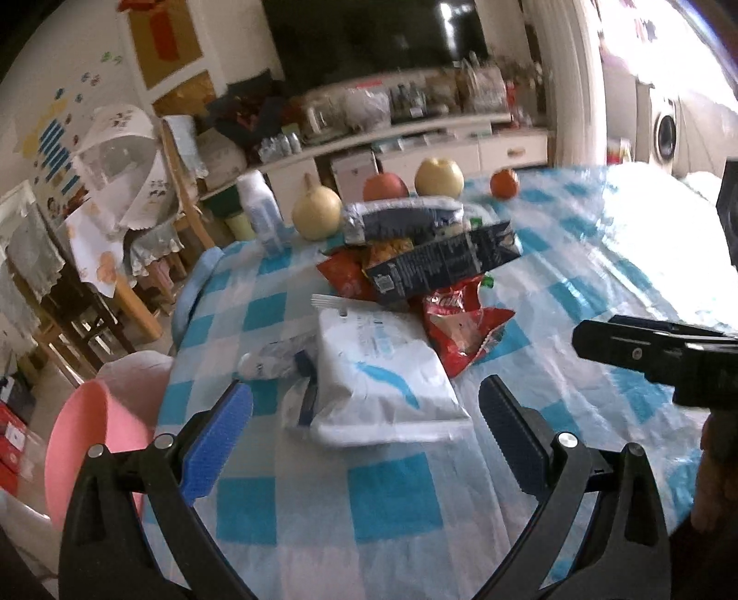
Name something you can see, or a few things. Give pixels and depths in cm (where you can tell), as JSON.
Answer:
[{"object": "red snack wrapper", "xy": [461, 327], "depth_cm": 20.2}, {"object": "orange", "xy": [505, 182], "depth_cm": 38.4}, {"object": "apple", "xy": [385, 186], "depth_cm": 39.7}, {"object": "blue-and-white checked table", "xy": [392, 498], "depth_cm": 14.9}, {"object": "pink basin", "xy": [83, 442]}, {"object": "crumpled clear wrapper", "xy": [272, 360]}]

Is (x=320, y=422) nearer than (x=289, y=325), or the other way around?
(x=320, y=422)

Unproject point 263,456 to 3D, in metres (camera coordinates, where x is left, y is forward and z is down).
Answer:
(0.079, 0.188, 0.121)

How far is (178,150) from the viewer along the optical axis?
938 millimetres

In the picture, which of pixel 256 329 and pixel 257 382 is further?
pixel 256 329

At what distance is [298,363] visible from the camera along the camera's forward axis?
0.217 m

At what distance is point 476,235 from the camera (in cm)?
21.1

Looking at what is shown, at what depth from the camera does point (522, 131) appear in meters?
1.238

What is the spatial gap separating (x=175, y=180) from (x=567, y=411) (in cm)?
146.2

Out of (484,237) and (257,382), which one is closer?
(484,237)

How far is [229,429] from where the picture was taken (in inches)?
3.45

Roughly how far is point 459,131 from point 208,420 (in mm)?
1622

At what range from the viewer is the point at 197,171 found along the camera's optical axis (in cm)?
112.3

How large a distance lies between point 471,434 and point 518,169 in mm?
1741

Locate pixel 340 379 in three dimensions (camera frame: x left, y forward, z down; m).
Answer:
(0.014, 0.157, 0.045)

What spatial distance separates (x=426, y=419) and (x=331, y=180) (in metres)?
1.390

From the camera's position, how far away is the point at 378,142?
128.0 centimetres

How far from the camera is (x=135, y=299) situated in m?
1.026
